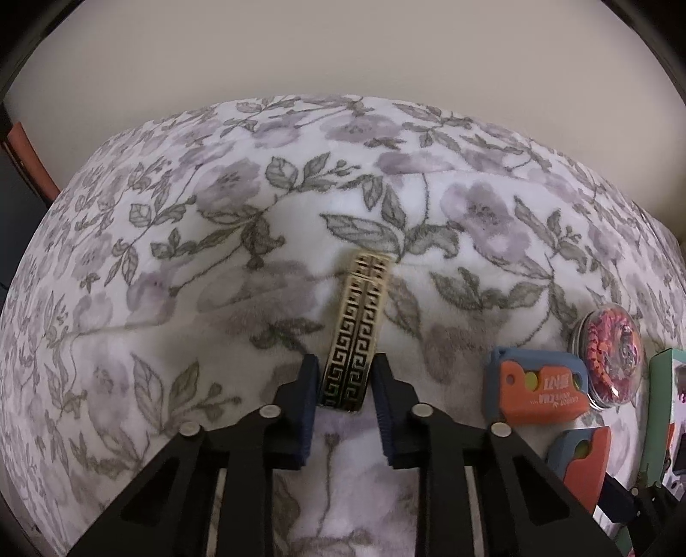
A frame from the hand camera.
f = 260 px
how far away is the floral blanket at pixel (215, 257) from the camera in this shot
Use a full sentence.
=> Relative to the camera, the floral blanket at pixel (215, 257) sits at a depth of 0.162 m.
how far away is pixel (122, 279) from the camera in this shot
Use a full sentence.
=> Relative to the camera, pixel (122, 279) sits at a depth of 0.159 m.
how far away is pixel (458, 272) from the camera in this shot
Use a full sentence.
=> Relative to the camera, pixel (458, 272) sits at a depth of 0.148 m.
how far away is pixel (288, 401) from the camera in this shot
Use a full sentence.
=> Relative to the camera, pixel (288, 401) sits at a depth of 0.088 m.
